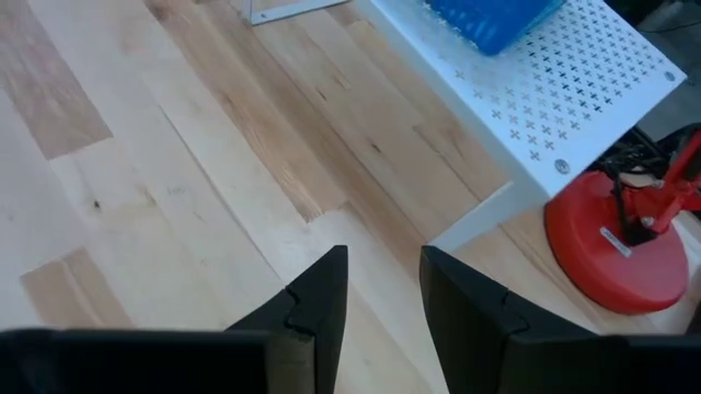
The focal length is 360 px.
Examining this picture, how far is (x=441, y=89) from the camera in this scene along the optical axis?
21.4cm

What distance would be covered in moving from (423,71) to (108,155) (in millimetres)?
245

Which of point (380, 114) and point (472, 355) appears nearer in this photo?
point (472, 355)

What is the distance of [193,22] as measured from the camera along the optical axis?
358mm

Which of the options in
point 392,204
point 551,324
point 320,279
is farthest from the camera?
point 392,204

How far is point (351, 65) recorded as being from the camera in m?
0.39

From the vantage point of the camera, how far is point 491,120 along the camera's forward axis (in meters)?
0.20

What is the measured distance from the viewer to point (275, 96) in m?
0.34

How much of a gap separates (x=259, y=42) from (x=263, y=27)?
2.3 cm

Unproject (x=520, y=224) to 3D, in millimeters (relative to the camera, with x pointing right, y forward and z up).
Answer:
(169, 354, -26)

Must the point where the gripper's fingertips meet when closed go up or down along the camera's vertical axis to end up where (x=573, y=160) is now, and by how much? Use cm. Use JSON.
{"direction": "up", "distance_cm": 4.1}

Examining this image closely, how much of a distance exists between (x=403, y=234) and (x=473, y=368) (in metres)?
0.25

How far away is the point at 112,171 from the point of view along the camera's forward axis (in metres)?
0.27

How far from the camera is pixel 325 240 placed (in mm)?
294

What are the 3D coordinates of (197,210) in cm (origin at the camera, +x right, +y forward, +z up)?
(-12.0, 27.6, -0.9)

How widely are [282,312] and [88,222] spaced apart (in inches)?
10.05

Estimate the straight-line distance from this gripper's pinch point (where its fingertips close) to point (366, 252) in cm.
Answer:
19.1

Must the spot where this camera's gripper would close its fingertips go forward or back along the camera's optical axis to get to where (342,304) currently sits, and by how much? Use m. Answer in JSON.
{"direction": "back", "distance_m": 0.019}

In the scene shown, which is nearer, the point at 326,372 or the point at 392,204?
the point at 326,372

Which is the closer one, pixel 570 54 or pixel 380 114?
pixel 570 54

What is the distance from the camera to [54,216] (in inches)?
9.76

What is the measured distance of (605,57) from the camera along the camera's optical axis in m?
0.27

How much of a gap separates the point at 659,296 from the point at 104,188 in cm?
48.2

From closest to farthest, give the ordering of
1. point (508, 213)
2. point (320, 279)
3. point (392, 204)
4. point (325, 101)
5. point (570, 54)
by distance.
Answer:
point (320, 279), point (508, 213), point (570, 54), point (392, 204), point (325, 101)

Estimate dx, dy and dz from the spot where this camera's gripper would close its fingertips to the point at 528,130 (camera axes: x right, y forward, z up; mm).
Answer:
(94, 100, 59)

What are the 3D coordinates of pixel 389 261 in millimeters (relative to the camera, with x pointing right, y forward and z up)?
(32, 301, -52)

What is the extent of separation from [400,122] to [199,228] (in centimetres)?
22.0
